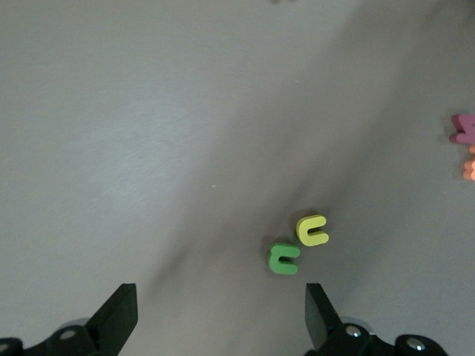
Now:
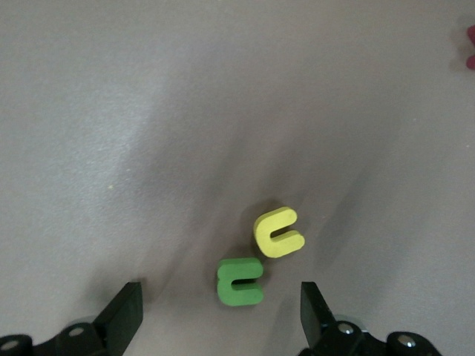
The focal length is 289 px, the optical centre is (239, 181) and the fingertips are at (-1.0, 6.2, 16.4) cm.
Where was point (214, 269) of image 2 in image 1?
[268, 248]
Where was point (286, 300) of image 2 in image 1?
[312, 275]
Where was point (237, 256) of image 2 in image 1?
[285, 241]
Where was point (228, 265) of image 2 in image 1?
[278, 246]
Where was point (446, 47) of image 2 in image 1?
[436, 125]
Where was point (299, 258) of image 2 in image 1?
[324, 248]
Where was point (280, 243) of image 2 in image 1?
[313, 237]
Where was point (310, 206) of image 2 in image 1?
[335, 217]
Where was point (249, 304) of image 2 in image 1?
[288, 274]
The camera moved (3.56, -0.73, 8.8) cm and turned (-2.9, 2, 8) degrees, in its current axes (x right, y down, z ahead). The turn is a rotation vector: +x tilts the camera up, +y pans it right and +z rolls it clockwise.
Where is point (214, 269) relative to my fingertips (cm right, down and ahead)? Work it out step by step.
Same point in image 1: (268, 248)
Lens distortion: small
With the camera's turn undone = (268, 248) rotated by (2.9, -2, -8) degrees = (266, 229)
Disparity in x = 266 - 214 = 52 px
Pixels from centre = 266 - 239 = 27 px
Depth = (focal length * move right - pixels from centre * move ahead) / disparity = (289 * 3.56 - 27 * 8.8) / 52 = (1028.84 - 237.6) / 52 = 791.24 / 52 = 15.2 cm
Right of the camera = (x - centre x) * depth / focal length = (214 - 239) * 15.2 / 289 = -1.3 cm
Down from the camera = (y - centre y) * depth / focal length = (269 - 181) * 15.2 / 289 = 4.6 cm
Offset = (right, down, depth) - fingertips = (-1.3, 4.6, 15.2) - (-1.0, 6.2, 16.4) = (-0.3, -1.6, -1.2) cm
Between the fingers? maybe
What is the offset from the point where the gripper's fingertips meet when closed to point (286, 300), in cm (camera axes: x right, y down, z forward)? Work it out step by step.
Same point in image 1: (312, 275)
Lens distortion: small
With the camera's turn undone = (312, 275) rotated by (2.9, -2, -8) degrees = (311, 248)
Disparity in y = 248 - 300 = -52 px
Pixels from centre = 248 - 181 = 67 px
Depth = (focal length * move down - pixels from centre * move ahead) / disparity = (289 * (-0.73) - 67 * 8.8) / (-52) = (-210.97 - 589.6) / (-52) = -800.57 / (-52) = 15.4 cm
Right of the camera = (x - centre x) * depth / focal length = (286 - 239) * 15.4 / 289 = 2.5 cm
Down from the camera = (y - centre y) * depth / focal length = (300 - 181) * 15.4 / 289 = 6.3 cm
Offset = (right, down, depth) - fingertips = (2.5, 6.3, 15.4) - (-1.0, 6.2, 16.4) = (3.5, 0.1, -1.0) cm
Between the fingers? maybe
